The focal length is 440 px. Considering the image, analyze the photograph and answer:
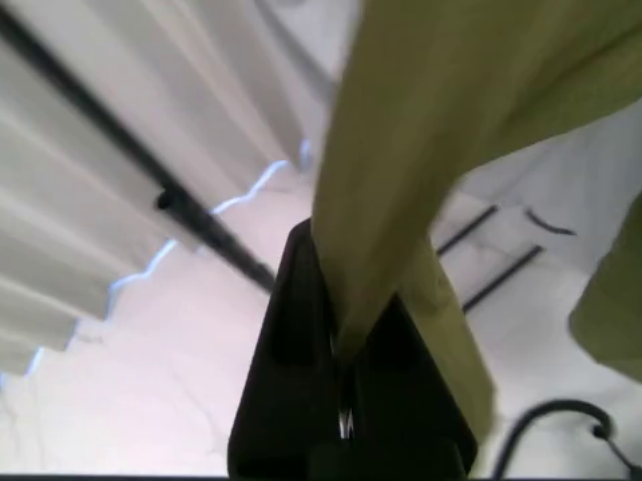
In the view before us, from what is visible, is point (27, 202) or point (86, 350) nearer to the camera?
point (27, 202)

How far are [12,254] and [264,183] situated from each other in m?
0.752

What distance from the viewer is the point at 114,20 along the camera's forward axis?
87.5 cm

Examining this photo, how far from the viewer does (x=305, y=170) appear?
1392mm

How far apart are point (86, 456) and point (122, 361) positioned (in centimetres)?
27.2

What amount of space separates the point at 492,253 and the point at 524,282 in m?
0.098

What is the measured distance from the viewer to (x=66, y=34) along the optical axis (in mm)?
845

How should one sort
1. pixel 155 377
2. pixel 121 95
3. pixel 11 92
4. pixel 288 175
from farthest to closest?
pixel 288 175 → pixel 155 377 → pixel 121 95 → pixel 11 92

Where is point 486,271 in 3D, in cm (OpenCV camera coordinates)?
(38.9, 7.5, 106.0)

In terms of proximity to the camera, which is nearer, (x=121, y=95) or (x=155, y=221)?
(x=121, y=95)

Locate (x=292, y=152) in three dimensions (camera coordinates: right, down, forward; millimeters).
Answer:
(-91, -272, 1349)

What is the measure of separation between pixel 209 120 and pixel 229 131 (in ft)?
0.244

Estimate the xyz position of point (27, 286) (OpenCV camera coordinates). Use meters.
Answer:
(-0.815, 0.129, 1.134)

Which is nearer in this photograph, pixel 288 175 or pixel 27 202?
pixel 27 202

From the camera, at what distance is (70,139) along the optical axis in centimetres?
96.6

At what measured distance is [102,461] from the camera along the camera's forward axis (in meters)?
1.145

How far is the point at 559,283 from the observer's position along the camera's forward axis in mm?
999

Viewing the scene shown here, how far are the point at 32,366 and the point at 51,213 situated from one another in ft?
2.087

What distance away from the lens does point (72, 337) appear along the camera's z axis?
4.528ft

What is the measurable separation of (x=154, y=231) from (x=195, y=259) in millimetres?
157

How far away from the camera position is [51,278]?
3.932ft

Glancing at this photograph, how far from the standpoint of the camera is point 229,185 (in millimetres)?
1365

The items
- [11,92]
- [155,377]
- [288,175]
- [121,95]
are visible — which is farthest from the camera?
[288,175]
